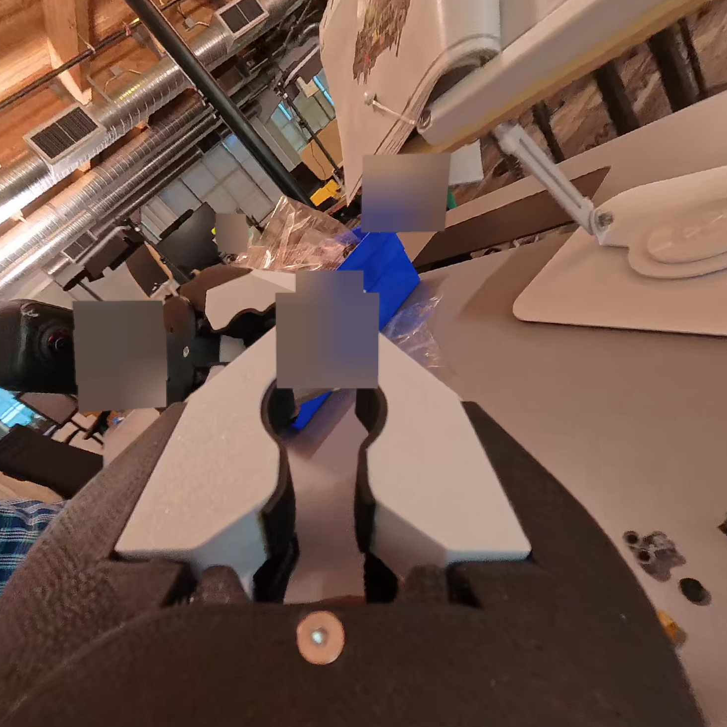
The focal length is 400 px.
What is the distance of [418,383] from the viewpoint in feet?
0.338

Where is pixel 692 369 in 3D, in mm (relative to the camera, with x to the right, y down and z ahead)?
(175, 3, 236)

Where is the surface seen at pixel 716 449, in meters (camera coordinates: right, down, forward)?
(0.159, 0.039, 0.201)

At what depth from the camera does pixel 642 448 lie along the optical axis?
0.725 ft

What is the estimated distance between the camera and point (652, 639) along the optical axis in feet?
0.189

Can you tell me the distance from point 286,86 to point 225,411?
8.136 ft

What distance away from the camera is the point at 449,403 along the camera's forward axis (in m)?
0.097

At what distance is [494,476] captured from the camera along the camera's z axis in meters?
0.079

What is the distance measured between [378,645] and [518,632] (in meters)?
0.018

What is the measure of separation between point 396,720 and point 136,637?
32mm

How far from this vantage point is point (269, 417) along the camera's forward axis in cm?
9.2

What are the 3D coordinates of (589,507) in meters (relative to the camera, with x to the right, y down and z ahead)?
(0.112, 0.073, 0.215)

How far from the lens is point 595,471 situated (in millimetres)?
227

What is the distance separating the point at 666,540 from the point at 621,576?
0.500 feet

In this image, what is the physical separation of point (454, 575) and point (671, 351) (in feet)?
0.822

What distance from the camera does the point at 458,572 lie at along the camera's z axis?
0.210 feet

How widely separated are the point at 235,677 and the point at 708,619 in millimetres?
192

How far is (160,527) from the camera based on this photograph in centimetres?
6.3
